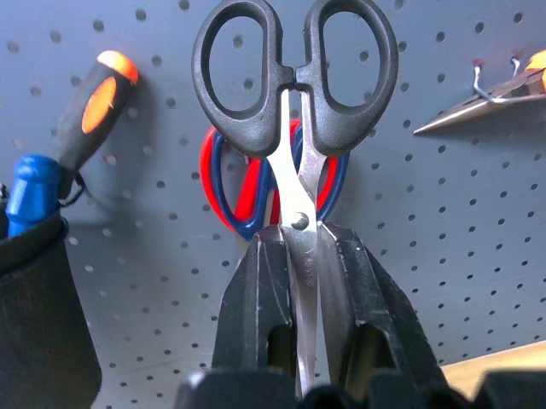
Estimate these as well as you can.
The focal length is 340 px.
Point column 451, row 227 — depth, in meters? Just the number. 0.259
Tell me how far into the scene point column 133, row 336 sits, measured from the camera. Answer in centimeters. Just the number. 28.6
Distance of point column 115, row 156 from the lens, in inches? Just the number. 8.5
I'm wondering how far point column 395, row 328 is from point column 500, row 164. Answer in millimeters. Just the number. 230
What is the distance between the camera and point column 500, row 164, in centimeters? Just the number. 23.8
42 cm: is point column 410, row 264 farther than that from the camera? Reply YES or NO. NO
